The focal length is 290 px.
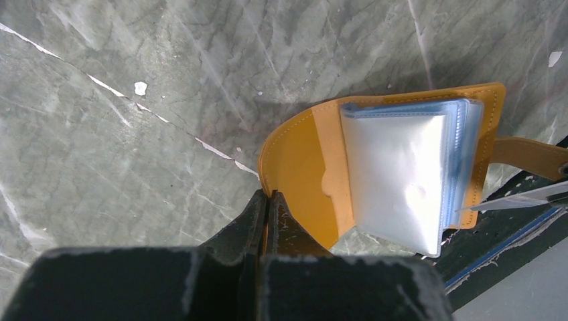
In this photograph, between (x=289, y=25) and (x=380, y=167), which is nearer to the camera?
(x=289, y=25)

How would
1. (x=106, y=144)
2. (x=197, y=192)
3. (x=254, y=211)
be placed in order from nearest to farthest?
(x=254, y=211), (x=106, y=144), (x=197, y=192)

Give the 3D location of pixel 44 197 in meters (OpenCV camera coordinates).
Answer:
(-0.139, 0.021, 0.167)

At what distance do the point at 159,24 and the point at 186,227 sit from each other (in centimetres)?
12.7

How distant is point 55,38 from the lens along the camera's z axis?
0.127 m

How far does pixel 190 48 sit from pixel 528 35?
0.627ft

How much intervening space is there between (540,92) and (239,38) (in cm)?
20.0

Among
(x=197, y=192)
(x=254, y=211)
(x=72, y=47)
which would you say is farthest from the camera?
(x=197, y=192)

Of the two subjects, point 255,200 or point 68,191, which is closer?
point 255,200

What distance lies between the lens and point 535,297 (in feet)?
1.141

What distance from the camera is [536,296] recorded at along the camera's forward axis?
34.7 centimetres

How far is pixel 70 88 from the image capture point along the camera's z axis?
0.456 feet

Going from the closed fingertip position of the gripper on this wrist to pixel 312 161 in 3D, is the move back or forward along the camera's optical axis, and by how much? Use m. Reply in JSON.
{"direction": "forward", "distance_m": 0.024}

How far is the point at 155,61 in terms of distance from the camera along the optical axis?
0.458ft

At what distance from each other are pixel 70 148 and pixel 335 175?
0.152 metres

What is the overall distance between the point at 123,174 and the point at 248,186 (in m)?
0.074

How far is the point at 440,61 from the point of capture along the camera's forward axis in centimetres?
16.6

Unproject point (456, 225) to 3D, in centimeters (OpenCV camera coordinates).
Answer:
(11.3, 4.1, 18.6)

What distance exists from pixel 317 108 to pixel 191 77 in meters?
0.069

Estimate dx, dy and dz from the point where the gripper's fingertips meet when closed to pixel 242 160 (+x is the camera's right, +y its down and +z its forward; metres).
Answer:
(-0.019, -0.019, 0.028)

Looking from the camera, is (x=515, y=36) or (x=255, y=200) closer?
(x=255, y=200)

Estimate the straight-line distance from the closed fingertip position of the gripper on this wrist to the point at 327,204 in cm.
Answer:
5.6

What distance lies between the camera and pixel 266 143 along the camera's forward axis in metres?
0.144

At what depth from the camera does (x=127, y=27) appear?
5.12 inches

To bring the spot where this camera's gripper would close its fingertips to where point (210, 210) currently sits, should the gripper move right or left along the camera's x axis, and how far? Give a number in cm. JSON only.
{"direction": "left", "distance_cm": 4.2}

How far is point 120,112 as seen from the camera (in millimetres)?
149

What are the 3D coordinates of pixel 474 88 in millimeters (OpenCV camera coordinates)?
(96, -37, 144)
